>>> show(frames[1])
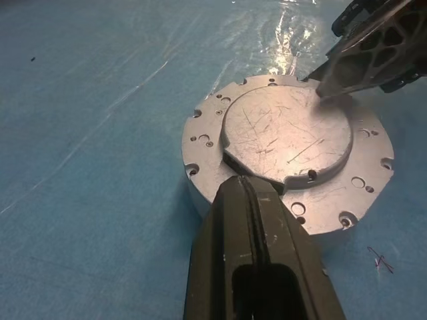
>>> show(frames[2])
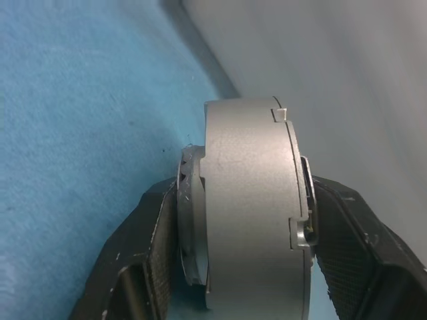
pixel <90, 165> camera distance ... 4.3 inches
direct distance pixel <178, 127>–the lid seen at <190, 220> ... 5.4 inches
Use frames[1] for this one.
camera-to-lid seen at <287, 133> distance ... 4.5 inches
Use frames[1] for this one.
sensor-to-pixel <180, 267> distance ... 4.8 inches
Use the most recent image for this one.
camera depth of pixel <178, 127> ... 8.3 inches
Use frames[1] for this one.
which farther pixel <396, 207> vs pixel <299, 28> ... pixel <299, 28>
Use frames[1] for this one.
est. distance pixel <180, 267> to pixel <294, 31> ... 11.6 inches
